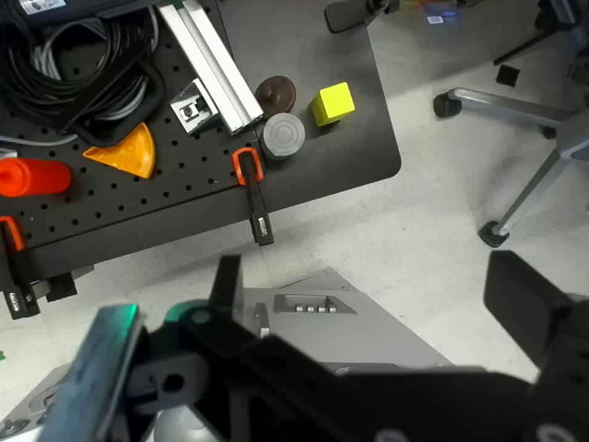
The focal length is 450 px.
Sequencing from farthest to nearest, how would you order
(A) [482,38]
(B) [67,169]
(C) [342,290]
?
(A) [482,38], (C) [342,290], (B) [67,169]

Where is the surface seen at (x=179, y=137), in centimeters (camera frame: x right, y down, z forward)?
(-12.9, -9.4, 50.2)

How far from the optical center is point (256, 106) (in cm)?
46.8

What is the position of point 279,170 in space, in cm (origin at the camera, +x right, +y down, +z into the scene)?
(-1.8, -5.9, 52.4)

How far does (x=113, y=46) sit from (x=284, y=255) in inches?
34.55

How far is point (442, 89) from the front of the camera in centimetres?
130.2

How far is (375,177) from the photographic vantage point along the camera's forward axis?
1.769 feet

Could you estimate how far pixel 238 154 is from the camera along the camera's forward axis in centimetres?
50.0

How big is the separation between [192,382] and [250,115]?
39.4 centimetres

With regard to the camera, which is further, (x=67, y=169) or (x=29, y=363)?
(x=29, y=363)

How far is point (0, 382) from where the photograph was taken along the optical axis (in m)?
1.208

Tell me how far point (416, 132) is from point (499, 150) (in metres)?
0.252

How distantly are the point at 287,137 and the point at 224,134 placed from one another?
8.7 centimetres

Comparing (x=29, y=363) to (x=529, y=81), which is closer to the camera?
(x=29, y=363)

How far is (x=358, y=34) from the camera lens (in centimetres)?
52.5

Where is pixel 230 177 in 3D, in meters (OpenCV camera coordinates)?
(-0.073, -0.049, 0.510)

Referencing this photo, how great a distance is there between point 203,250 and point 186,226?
0.754 meters

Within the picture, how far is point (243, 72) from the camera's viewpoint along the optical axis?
0.511m

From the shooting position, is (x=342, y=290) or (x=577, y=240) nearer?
(x=342, y=290)

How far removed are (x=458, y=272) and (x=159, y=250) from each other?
0.864 metres

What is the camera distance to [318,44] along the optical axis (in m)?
0.521

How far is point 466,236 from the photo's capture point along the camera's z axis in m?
1.327

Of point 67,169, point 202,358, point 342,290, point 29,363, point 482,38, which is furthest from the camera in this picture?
point 482,38
